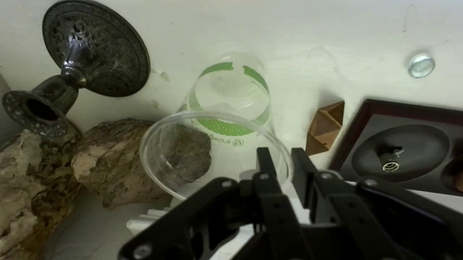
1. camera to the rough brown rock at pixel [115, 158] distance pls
25.1 cm
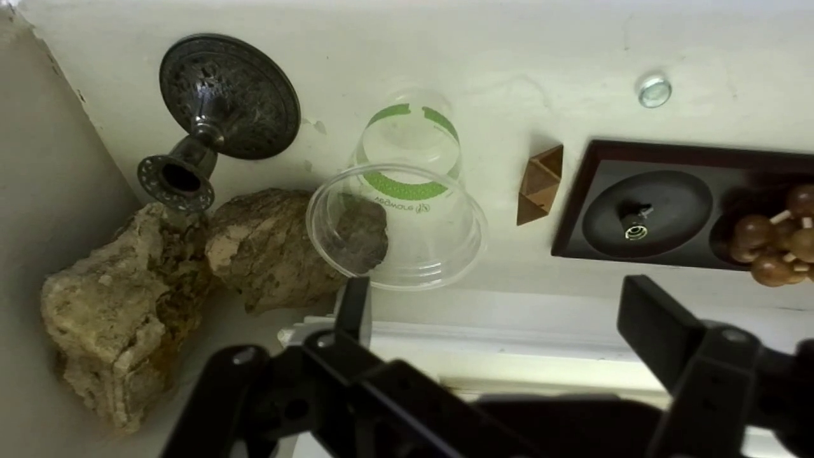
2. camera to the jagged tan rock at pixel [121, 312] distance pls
31.1 cm
